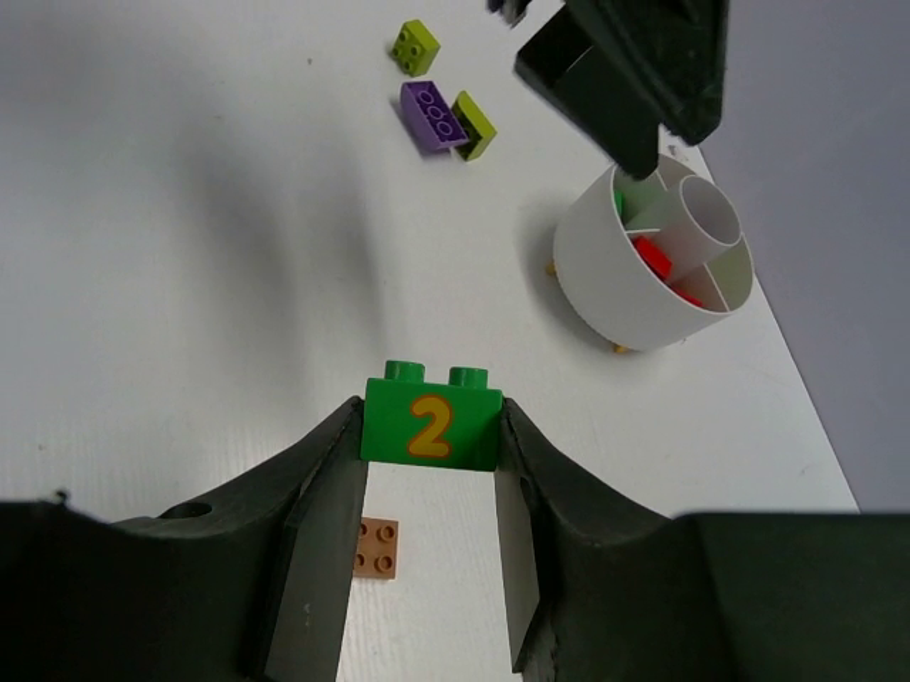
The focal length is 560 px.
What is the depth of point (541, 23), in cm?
63.6
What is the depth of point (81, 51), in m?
0.36
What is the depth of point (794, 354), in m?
0.60
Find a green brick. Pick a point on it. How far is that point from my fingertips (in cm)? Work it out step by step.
Where the fingertips would meet: pixel (432, 411), depth ≈ 14.9 cm
Green brick: pixel (418, 422), depth ≈ 12.9 cm
Forward = object depth - fingertip depth = 12.9 - 14.9 = -2.0 cm
Right of the fingertips ≈ -0.2 cm
Down from the fingertips ≈ 0.0 cm
Total distance = sqrt(forward^2 + right^2 + down^2) = sqrt((-2.0)^2 + (-0.2)^2 + 0.0^2) = 2.0 cm
